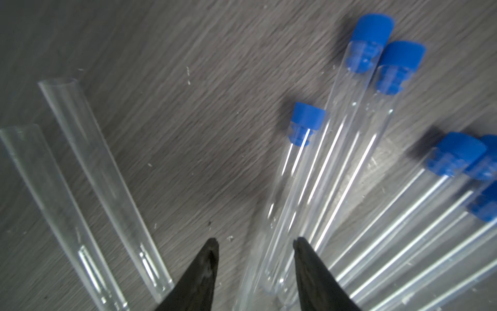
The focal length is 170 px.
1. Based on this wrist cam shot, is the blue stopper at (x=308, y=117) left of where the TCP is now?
No
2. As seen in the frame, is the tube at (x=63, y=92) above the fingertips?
Yes
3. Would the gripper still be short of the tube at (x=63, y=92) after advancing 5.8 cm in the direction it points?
No
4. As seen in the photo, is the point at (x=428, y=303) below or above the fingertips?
Below
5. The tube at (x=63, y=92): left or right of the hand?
Left
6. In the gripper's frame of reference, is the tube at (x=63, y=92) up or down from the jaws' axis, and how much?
Up 7.1 cm
